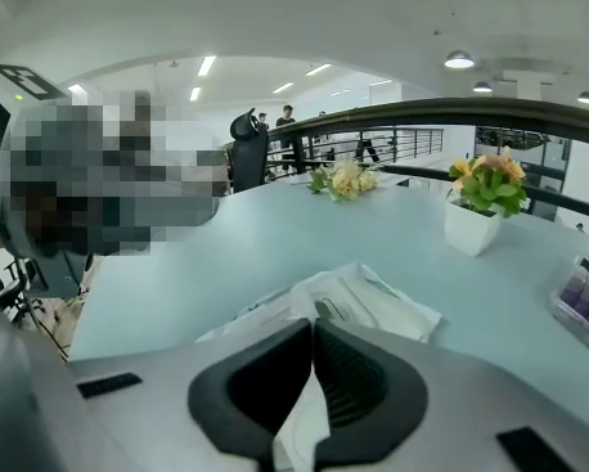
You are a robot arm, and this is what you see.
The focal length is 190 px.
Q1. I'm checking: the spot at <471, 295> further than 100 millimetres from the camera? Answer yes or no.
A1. Yes.

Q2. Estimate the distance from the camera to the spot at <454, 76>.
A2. About 3215 millimetres.

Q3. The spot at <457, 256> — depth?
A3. About 211 millimetres.

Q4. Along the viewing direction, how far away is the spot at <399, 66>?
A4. About 3024 millimetres.

